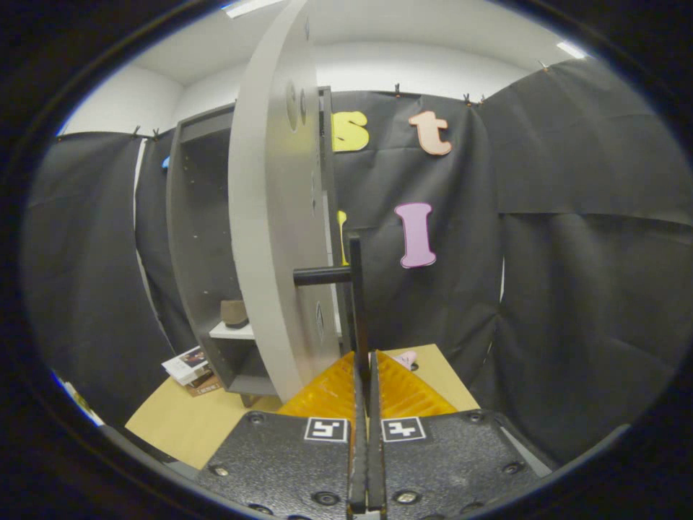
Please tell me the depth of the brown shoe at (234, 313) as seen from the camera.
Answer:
~19.6 centimetres
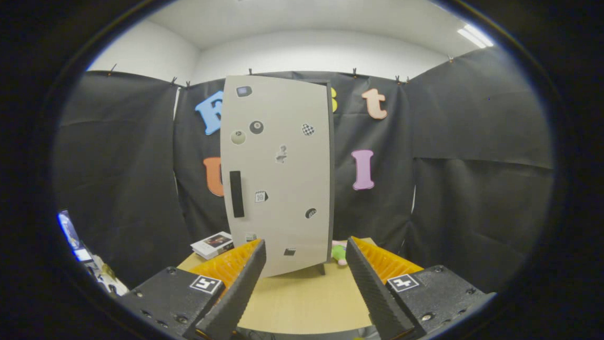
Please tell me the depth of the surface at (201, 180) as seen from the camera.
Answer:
~107.0 centimetres
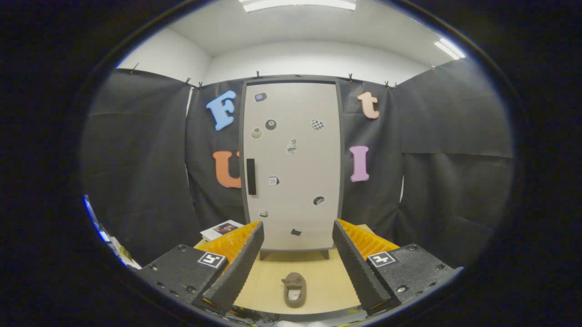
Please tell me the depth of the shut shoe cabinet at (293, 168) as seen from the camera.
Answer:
~52.5 centimetres
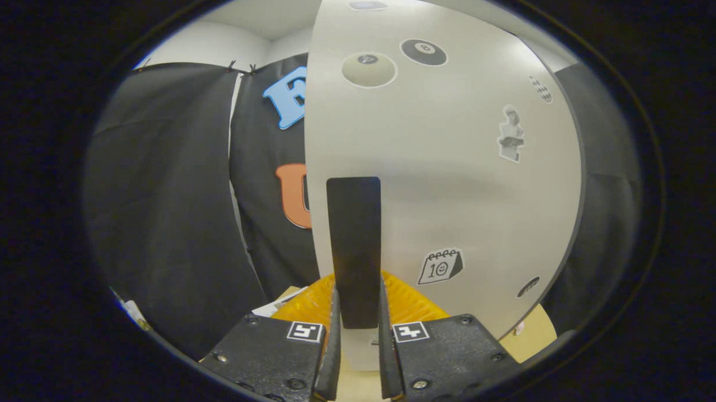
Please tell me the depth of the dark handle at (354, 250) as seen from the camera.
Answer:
~11.5 centimetres
